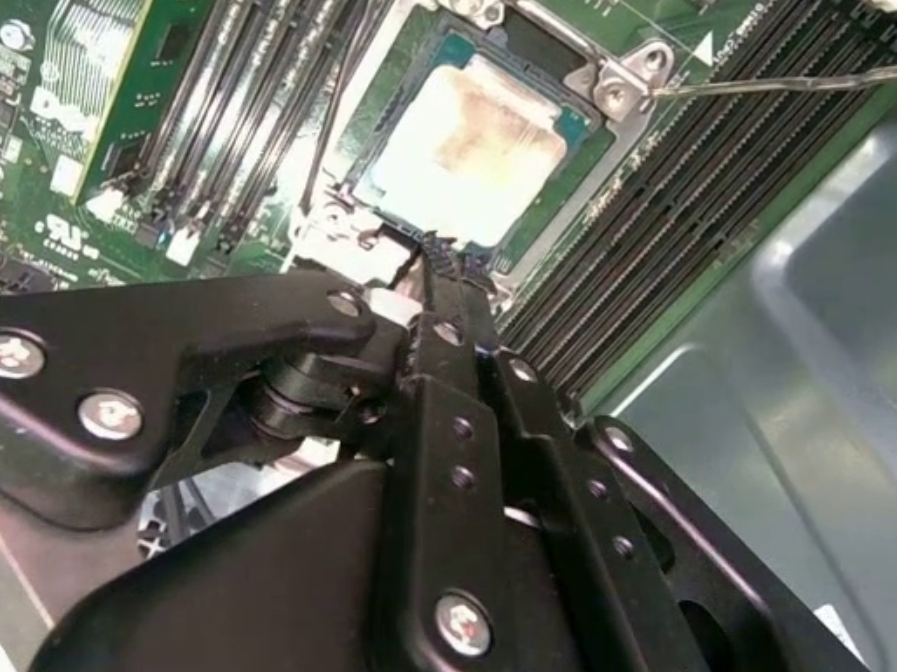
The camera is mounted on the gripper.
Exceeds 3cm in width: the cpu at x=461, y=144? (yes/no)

Yes

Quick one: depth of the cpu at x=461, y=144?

I'd estimate 0.187m.

